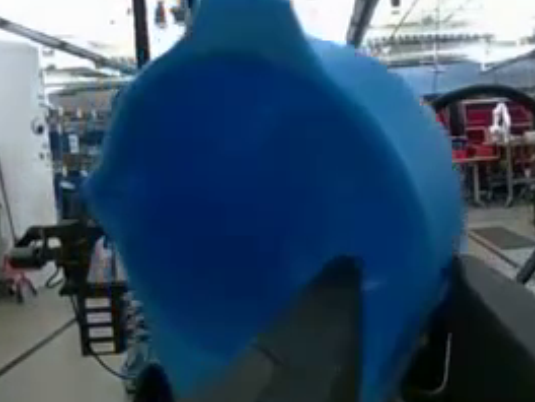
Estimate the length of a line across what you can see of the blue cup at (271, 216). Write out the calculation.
True span ≈ 6.4 cm
Opposite edges: (109, 135), (440, 301)
Span in the image = √((440 - 109)² + (301 - 135)²) = 370 px
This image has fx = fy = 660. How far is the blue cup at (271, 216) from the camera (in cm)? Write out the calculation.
Depth = focal length · true span / span in the image = 660 · 6.4 / 370 = 11.4 cm
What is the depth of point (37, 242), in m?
1.748
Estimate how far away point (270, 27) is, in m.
0.098
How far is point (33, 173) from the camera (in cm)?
542.3
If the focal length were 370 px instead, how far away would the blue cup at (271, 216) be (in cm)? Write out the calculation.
Depth = focal length · true span / span in the image = 370 · 6.4 / 370 = 6.4 cm
